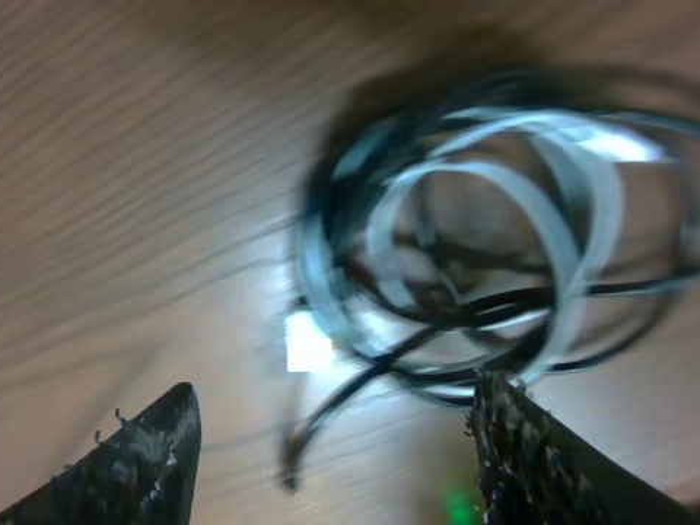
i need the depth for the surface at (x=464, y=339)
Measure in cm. 19.8 cm or so.
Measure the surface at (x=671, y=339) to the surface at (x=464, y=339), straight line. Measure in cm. Estimated: 8.4 cm.
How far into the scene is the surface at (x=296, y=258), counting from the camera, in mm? Maybe 182 mm.
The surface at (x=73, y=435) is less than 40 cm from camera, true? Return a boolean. true
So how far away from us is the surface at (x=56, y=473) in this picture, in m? Around 0.230 m.
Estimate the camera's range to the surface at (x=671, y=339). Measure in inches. The surface at (x=671, y=339) sits about 7.8 in away.
